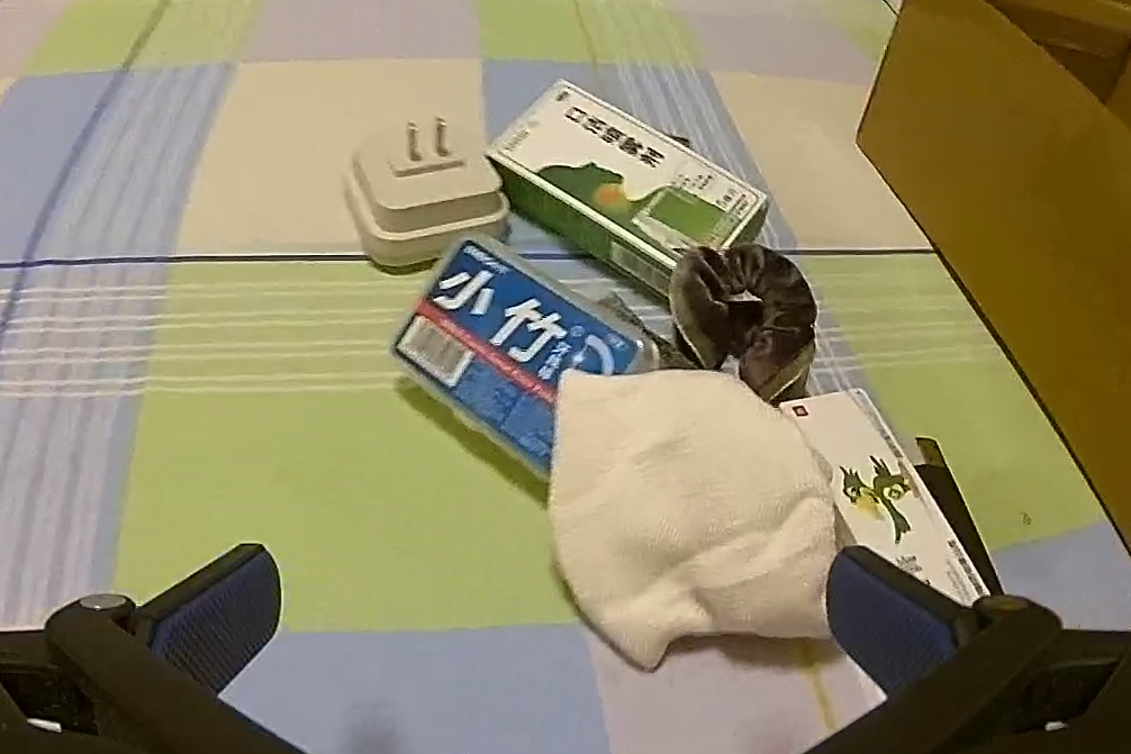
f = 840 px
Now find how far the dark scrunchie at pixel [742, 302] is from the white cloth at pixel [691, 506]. 10.4 centimetres
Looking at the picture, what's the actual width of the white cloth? 8.0 centimetres or so.
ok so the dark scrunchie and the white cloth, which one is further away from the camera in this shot The more distant is the dark scrunchie.
